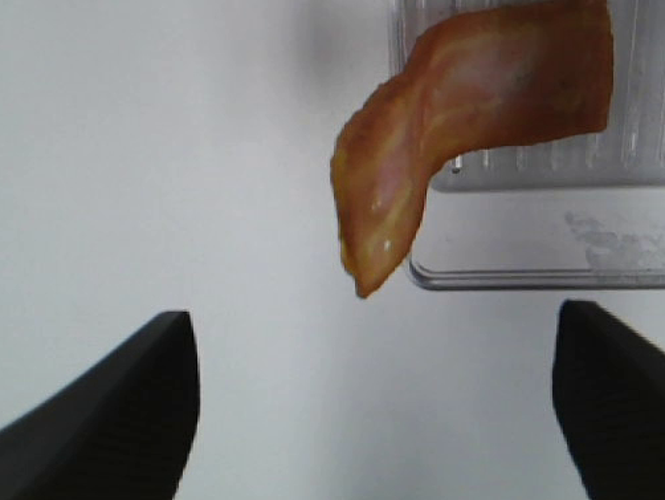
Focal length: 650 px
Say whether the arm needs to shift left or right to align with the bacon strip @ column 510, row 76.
right

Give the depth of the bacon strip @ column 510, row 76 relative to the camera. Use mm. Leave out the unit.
199

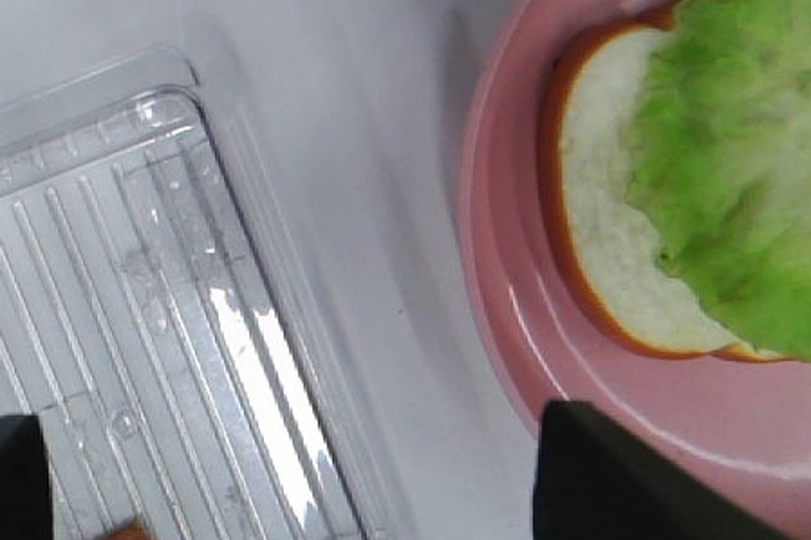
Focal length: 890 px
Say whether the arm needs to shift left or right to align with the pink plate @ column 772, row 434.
right

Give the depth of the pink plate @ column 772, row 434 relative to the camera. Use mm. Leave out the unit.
267

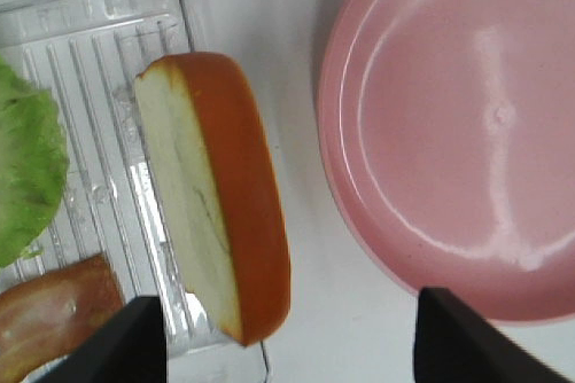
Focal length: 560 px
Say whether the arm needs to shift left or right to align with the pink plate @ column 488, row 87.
right

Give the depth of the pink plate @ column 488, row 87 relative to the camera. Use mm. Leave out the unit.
300

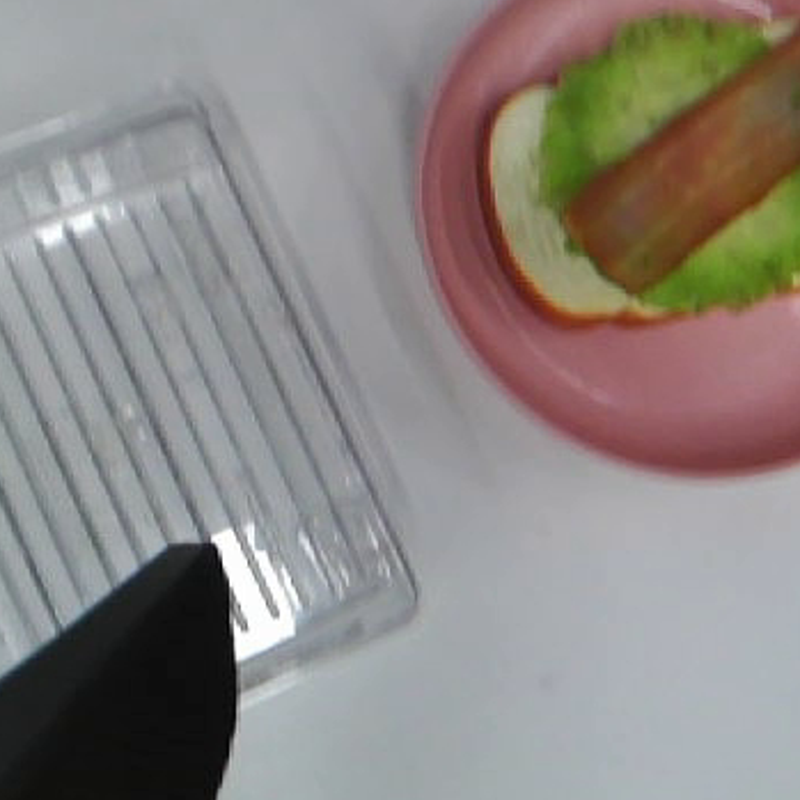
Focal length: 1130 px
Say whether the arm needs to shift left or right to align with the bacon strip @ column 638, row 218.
right

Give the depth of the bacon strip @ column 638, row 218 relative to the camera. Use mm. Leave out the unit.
408

